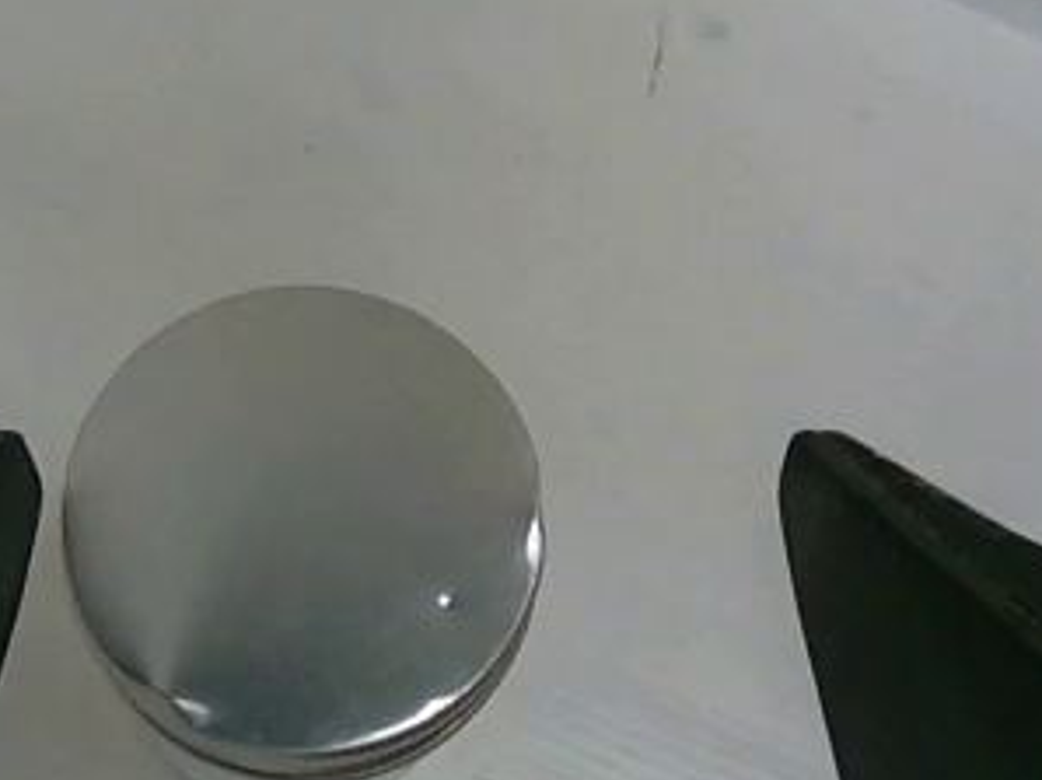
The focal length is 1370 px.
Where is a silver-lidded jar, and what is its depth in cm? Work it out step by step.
Position in the image: (298, 533)
Edge pixels: (171, 327), (446, 741)
Apparent size = sqrt((446 - 171)**2 + (741 - 327)**2) = 497 px
Actual size ~ 5.9 cm
Distance = focal length * actual size / apparent size = 1370 * 5.9 / 497 = 16.3 cm
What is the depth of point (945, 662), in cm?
10.1
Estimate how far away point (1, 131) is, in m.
0.34
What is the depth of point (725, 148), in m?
0.36
